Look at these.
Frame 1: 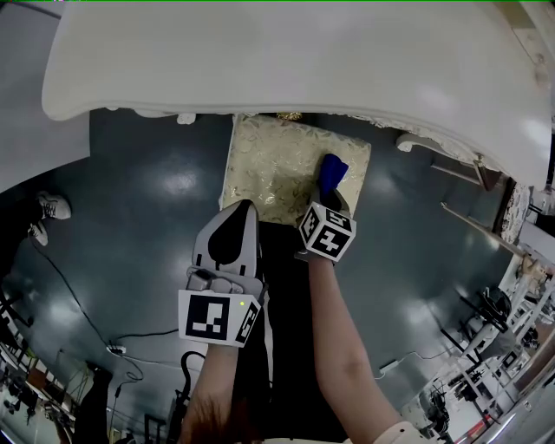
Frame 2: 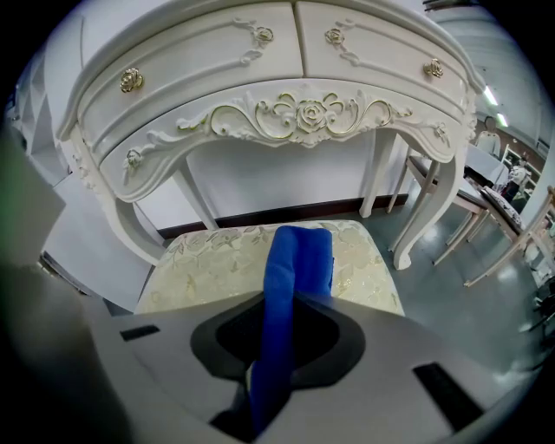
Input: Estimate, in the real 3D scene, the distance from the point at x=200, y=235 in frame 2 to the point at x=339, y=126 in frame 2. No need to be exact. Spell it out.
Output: Twenty-six centimetres
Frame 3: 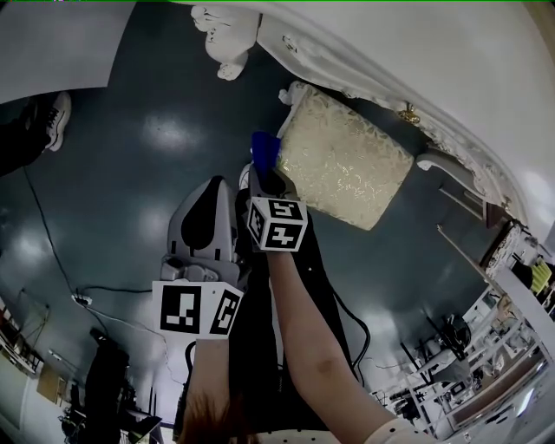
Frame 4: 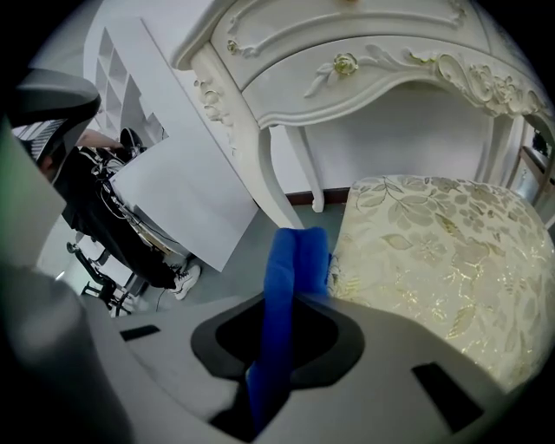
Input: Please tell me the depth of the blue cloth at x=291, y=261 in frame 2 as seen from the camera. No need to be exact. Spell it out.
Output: Eleven centimetres
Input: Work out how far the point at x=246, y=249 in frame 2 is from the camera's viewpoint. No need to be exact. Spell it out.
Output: Sixteen centimetres
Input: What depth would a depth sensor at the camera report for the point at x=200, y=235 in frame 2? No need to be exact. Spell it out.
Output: Nineteen centimetres
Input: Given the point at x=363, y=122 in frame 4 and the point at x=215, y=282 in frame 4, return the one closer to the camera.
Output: The point at x=363, y=122 in frame 4
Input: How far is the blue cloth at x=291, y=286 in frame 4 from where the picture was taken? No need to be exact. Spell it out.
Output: Ten centimetres
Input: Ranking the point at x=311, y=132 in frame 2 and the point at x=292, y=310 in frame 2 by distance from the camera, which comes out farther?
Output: The point at x=311, y=132 in frame 2
